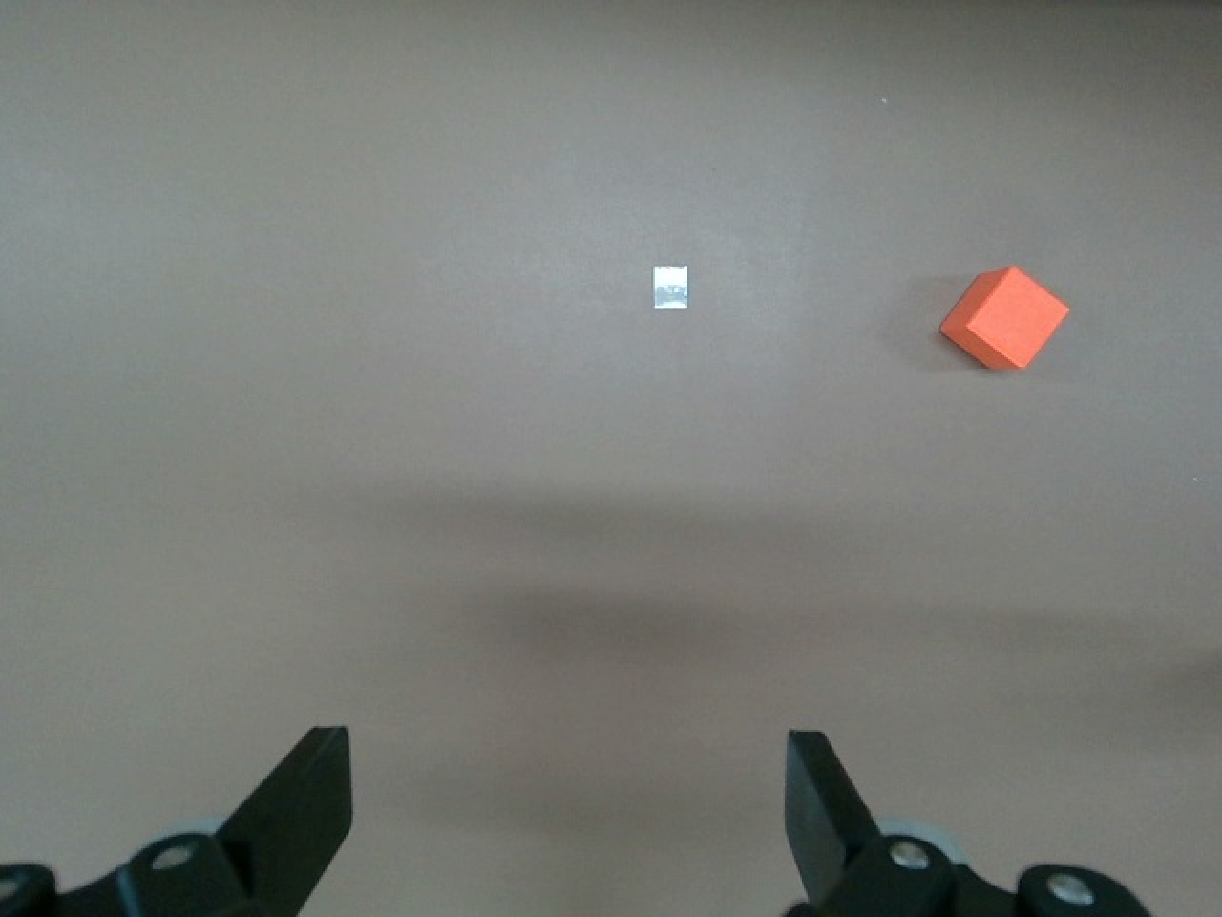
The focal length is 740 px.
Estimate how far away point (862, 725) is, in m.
0.575
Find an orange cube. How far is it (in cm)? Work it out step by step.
Pixel: (1007, 316)
Edges: (966, 290), (1041, 346)
Size in the image = sqrt((1041 - 966)**2 + (346 - 290)**2) = 94 px
True size ~ 6.1 cm
Distance = focal length * true size / size in the image = 740 * 6.1 / 94 = 48.0 cm
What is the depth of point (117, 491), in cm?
56.6
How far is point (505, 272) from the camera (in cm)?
53.1
